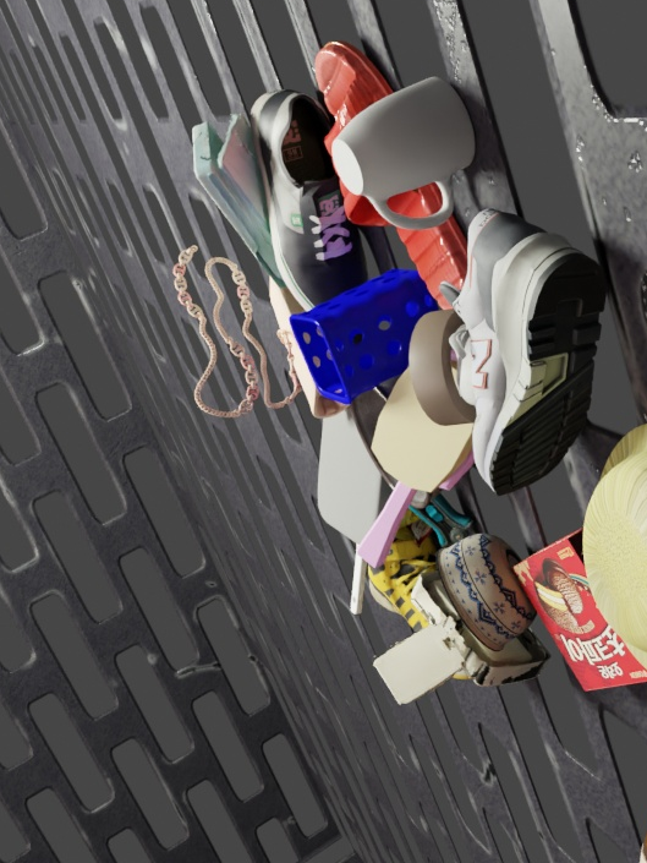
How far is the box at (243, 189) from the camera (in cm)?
110.5
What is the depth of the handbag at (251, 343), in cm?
122.2
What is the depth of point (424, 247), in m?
0.904
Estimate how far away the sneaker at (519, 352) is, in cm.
84.8
